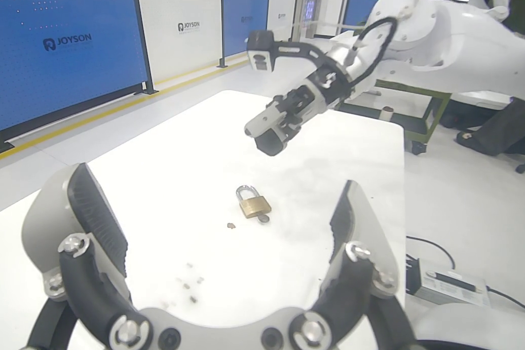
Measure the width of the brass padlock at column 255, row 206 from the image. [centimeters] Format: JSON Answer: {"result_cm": 4.5}
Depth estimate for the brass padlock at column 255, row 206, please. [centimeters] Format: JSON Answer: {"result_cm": 40.0}
